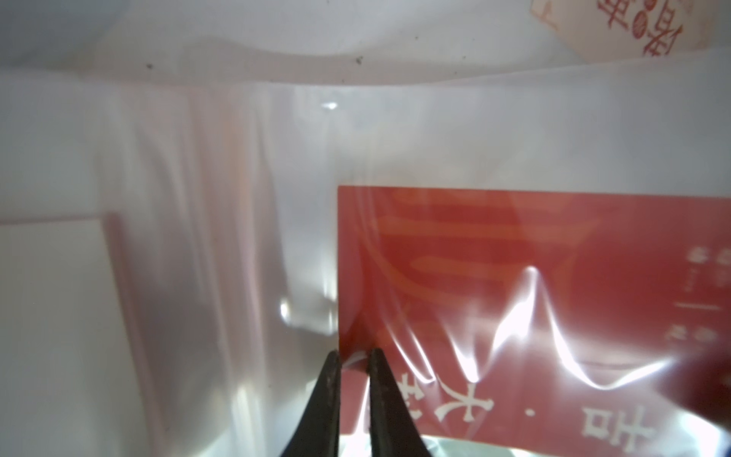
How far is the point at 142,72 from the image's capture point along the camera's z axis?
0.07 metres

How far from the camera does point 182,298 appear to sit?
0.07 meters

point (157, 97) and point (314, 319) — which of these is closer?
point (157, 97)

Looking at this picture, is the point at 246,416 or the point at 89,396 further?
the point at 246,416

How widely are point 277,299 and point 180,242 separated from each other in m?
0.03

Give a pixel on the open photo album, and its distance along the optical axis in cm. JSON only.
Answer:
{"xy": [221, 205], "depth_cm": 7.5}

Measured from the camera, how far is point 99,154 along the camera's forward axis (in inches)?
2.52

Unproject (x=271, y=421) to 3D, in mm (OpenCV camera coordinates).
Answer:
(-31, 68, 93)

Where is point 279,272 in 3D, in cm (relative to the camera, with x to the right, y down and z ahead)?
(-2.6, 1.6, 8.5)

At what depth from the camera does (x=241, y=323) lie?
0.272ft

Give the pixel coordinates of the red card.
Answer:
(534,276)

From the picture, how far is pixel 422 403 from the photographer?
0.359 ft

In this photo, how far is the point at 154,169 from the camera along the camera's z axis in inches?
2.70

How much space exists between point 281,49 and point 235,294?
0.07 m

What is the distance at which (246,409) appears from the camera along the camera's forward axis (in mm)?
89

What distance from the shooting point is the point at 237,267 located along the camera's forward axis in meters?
0.08

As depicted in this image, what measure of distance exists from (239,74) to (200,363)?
84mm
